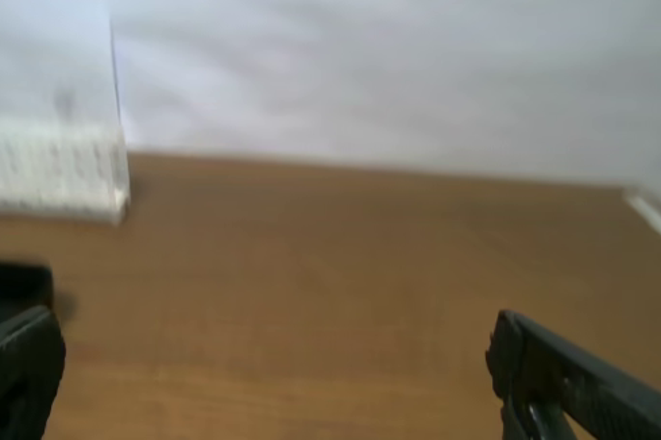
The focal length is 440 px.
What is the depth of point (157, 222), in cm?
44.9
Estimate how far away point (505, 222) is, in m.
0.501
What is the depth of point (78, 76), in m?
0.587
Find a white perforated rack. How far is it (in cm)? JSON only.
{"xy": [20, 169], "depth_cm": 45.3}
